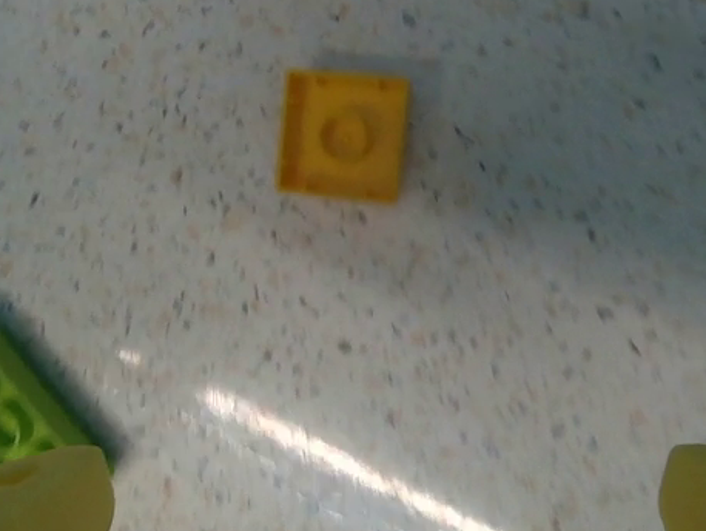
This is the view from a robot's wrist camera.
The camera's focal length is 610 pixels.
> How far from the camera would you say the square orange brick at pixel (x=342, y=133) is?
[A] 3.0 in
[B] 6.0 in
[B]
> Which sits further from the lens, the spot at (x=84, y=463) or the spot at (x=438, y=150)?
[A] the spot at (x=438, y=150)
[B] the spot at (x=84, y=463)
[A]
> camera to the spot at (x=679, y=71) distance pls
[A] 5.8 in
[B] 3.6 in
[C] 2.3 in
[A]
